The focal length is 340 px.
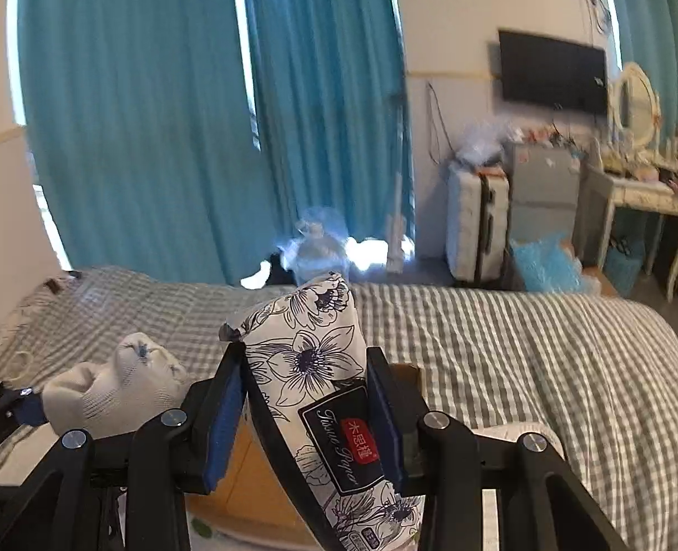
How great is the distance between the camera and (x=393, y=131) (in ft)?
6.427

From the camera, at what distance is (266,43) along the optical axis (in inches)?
69.21

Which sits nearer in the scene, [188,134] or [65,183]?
[65,183]

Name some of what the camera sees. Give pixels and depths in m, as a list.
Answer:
- floral tissue pack (321, 391): 0.107 m
- checked bedspread (555, 380): 0.414 m

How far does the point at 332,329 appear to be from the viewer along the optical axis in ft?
0.380

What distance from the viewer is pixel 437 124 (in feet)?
5.960

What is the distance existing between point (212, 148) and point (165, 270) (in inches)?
26.04

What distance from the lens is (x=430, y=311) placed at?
0.559 m

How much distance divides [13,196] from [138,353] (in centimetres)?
88.2

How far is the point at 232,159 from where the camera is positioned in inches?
68.14

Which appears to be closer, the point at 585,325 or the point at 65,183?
the point at 585,325

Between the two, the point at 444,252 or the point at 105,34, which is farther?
the point at 444,252

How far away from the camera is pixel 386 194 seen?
2.145 metres

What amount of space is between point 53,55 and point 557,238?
87.08 inches

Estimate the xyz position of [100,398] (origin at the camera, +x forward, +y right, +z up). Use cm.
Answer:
(12.1, -10.7, -5.8)

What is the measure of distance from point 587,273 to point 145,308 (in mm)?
1983

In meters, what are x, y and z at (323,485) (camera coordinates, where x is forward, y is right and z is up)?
(0.097, -0.004, -0.069)

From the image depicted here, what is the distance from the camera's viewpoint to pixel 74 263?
846 mm
